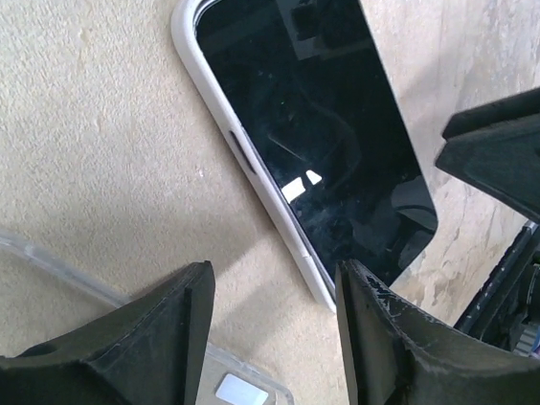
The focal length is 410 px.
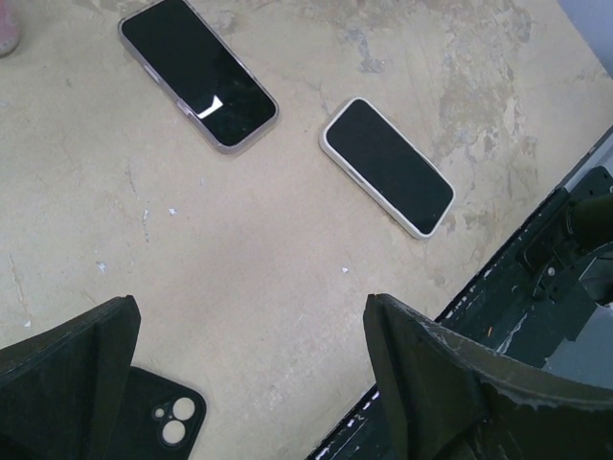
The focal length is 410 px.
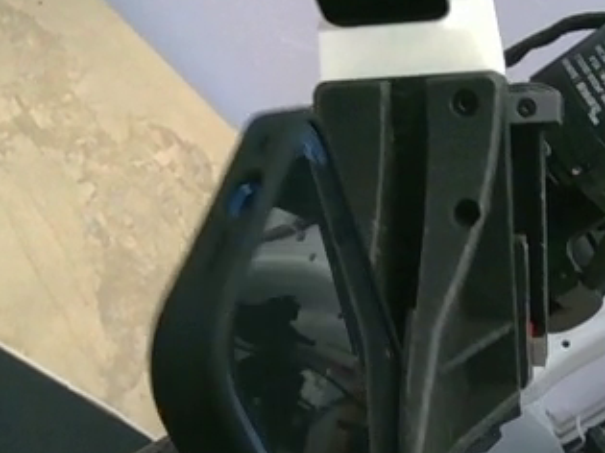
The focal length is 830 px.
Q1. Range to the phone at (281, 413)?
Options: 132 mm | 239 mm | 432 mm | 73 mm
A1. 132 mm

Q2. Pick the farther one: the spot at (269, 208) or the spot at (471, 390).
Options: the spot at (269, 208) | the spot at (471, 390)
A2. the spot at (471, 390)

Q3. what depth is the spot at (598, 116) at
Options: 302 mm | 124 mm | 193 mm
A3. 302 mm

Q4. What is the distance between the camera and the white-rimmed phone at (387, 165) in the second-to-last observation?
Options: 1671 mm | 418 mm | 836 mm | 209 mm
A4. 418 mm

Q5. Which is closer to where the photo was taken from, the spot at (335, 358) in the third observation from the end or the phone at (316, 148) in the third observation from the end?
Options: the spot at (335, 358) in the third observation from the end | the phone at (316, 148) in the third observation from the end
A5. the phone at (316, 148) in the third observation from the end

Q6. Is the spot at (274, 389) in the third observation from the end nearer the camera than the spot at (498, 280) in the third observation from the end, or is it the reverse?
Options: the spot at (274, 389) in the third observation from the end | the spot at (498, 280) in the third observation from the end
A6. the spot at (274, 389) in the third observation from the end

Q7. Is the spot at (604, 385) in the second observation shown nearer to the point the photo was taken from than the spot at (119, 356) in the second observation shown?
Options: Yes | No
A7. No

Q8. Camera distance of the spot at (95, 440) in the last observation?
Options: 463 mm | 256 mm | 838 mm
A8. 463 mm

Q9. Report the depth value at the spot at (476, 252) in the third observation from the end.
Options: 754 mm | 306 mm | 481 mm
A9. 306 mm

